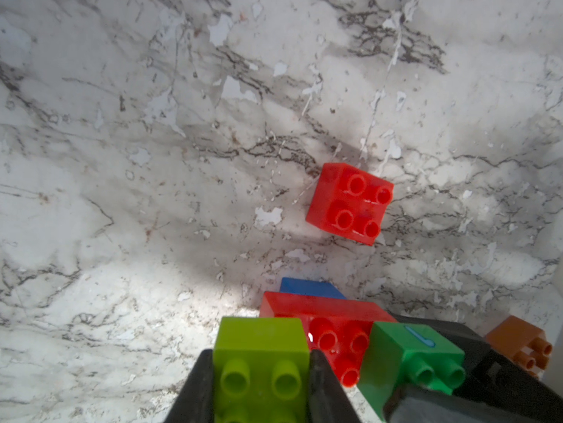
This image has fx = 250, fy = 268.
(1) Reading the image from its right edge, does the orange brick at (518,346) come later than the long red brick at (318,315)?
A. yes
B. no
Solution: B
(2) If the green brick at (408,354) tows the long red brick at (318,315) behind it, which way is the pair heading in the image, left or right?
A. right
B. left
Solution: A
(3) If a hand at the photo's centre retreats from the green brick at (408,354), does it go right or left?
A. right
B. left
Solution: B
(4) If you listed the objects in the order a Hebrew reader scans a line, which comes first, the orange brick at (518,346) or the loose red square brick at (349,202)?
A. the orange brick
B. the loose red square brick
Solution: A
